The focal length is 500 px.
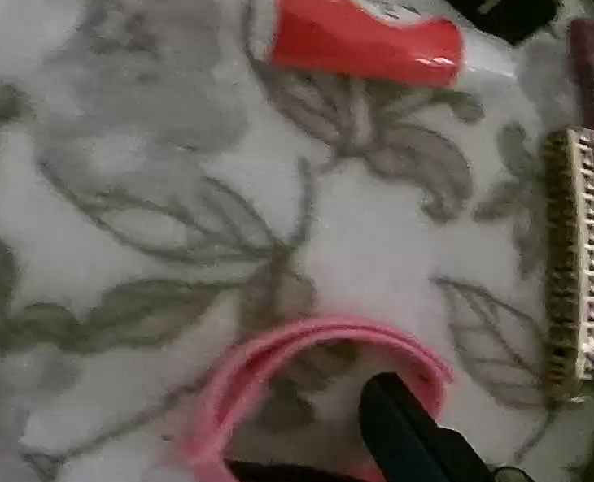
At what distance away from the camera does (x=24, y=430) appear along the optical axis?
0.103 meters

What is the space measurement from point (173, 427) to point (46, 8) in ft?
0.376

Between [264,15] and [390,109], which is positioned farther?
[390,109]

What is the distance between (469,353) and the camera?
0.442 ft

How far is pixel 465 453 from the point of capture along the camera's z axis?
0.284 ft

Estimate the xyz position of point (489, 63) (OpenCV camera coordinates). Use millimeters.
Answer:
(56, -47, 125)

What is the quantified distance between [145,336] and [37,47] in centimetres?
8.0

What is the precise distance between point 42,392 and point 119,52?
88 millimetres

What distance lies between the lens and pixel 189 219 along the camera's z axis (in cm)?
11.7

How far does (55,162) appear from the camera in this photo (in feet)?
0.360

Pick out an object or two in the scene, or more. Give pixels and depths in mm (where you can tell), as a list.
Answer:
- red tube (362,40): 109 mm
- pink band (299,397)

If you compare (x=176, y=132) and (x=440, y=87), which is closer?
(x=176, y=132)

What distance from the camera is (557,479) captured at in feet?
0.470

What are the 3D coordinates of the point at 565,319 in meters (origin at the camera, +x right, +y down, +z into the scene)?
(0.083, 0.023, 0.136)

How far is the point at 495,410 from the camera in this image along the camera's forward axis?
13.7cm

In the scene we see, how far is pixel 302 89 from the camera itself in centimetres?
12.7
